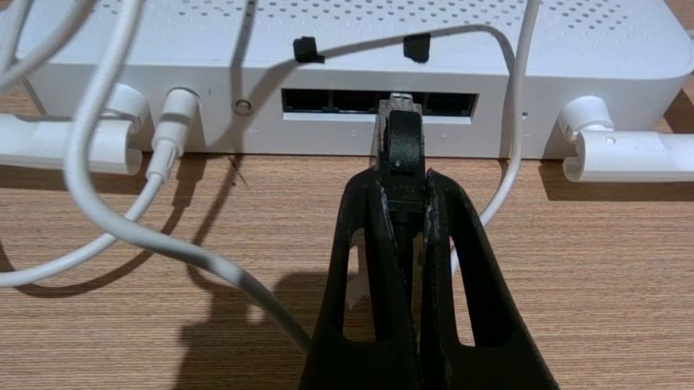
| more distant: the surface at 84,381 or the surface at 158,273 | The surface at 158,273. |
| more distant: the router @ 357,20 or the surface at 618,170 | The router @ 357,20. |
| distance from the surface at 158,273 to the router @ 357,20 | 96 mm. |
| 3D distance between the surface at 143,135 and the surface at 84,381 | 73 mm. |
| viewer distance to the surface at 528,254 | 152 mm. |
